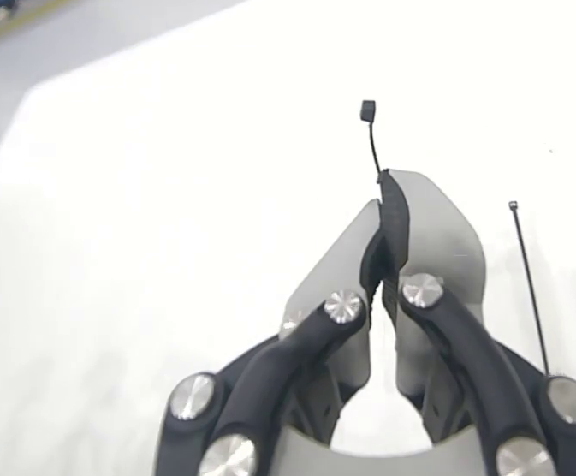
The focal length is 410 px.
A string stretched from the spot at pixel (x=139, y=461) to the spot at pixel (x=209, y=181) would measure 24.4 centimeters.
A string stretched from the spot at pixel (x=488, y=248) to the spot at pixel (x=512, y=34) would measure 18.3 centimeters.
A string stretched from the spot at pixel (x=96, y=26) to the spot at pixel (x=519, y=222) would measure 273.4 centimeters.
The camera is separated from the spot at pixel (x=96, y=26) by 238.8 centimeters.
For the spot at pixel (x=488, y=248) versus the spot at pixel (x=77, y=331), closer to the camera is the spot at pixel (x=488, y=248).
Taking the spot at pixel (x=512, y=34) as the reference, the spot at pixel (x=139, y=461) is farther away by 8.9 centimeters.
Ranking the spot at pixel (x=209, y=181) and the spot at pixel (x=519, y=222) by depth, the farther comes out as the spot at pixel (x=209, y=181).
